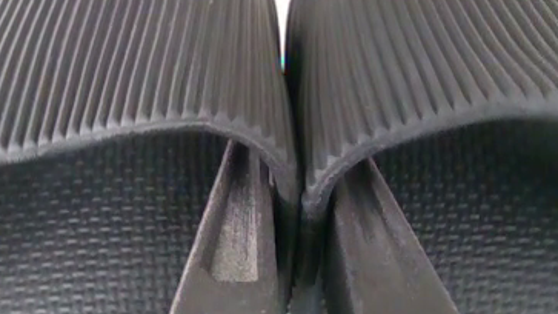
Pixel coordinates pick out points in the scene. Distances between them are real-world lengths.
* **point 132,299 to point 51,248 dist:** 0.024 meters
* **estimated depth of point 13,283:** 0.109 meters
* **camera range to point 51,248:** 0.113 meters
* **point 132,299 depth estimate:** 0.108 meters
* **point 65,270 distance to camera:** 0.111 meters
